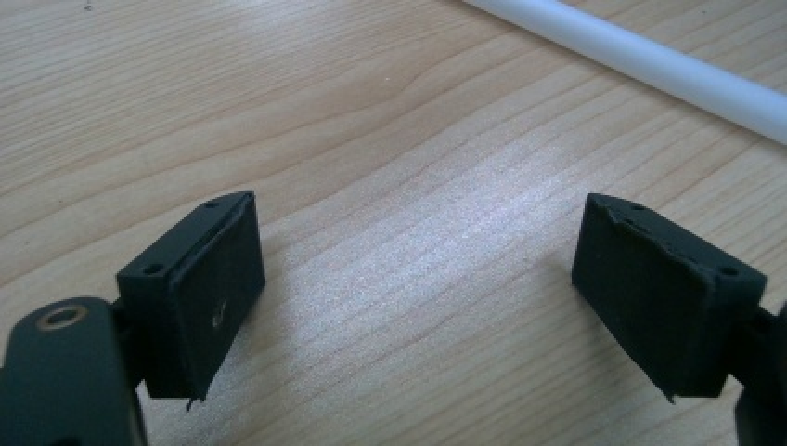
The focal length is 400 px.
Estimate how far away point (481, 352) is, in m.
0.10
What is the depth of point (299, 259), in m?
0.10
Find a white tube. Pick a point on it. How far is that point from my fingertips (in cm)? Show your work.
Where the fingertips would meet: pixel (411, 205), depth ≈ 10.8 cm
White tube: pixel (698, 82), depth ≈ 12.6 cm
Ahead = object depth - fingertip depth = 12.6 - 10.8 = 1.8 cm
Right of the fingertips ≈ 9.2 cm
Down from the fingertips ≈ -4.0 cm
Total distance = √(ahead² + right² + down²) = √(1.8² + 9.2² + (-4.0)²) = 10.2 cm
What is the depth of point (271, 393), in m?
0.09
